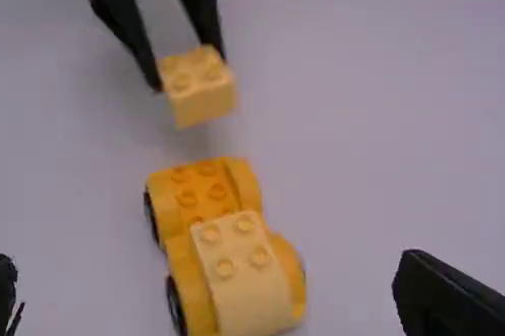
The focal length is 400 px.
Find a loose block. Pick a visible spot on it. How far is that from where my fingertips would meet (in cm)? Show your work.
Where the fingertips would meet: pixel (207, 275), depth ≈ 9.5 cm
Loose block: pixel (201, 91), depth ≈ 18.8 cm
Ahead = object depth - fingertip depth = 18.8 - 9.5 = 9.3 cm
Right of the fingertips ≈ -0.3 cm
Down from the fingertips ≈ -5.3 cm
Total distance = √(ahead² + right² + down²) = √(9.3² + (-0.3)² + (-5.3)²) = 10.7 cm
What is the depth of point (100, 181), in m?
0.239
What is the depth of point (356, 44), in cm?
34.7
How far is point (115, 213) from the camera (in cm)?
22.5
